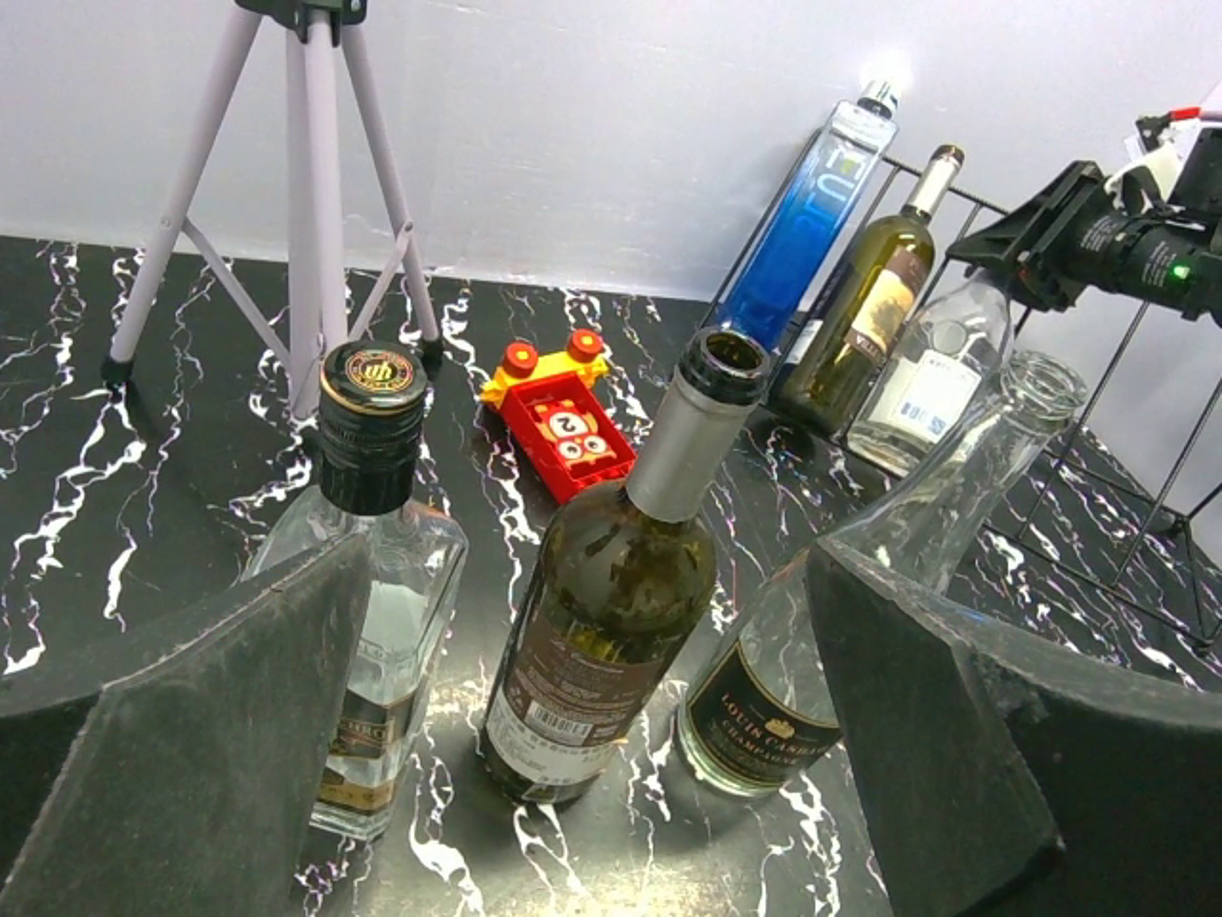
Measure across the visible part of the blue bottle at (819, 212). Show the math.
True span ~ 6.1 cm
Opposite edges: (783, 192), (841, 225)
Span in pixels = sqrt((841 - 783)**2 + (225 - 192)**2) = 67 px
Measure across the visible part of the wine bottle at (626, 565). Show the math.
True span ~ 6.9 cm
Opposite edges: (545, 538), (709, 594)
Span in pixels = sqrt((709 - 545)**2 + (594 - 538)**2) = 173 px
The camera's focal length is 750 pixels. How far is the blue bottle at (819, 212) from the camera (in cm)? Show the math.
Depth = focal length * true span / span in pixels = 750 * 6.1 / 67 = 68.3 cm
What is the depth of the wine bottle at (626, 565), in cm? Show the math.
Depth = focal length * true span / span in pixels = 750 * 6.9 / 173 = 29.9 cm
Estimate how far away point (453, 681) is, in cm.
44.7
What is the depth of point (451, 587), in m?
0.273
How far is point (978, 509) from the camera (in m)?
0.296
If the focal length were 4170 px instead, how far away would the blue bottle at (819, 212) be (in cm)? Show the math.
Depth = focal length * true span / span in pixels = 4170 * 6.1 / 67 = 379.7 cm
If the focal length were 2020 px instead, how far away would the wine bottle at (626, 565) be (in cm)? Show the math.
Depth = focal length * true span / span in pixels = 2020 * 6.9 / 173 = 80.6 cm
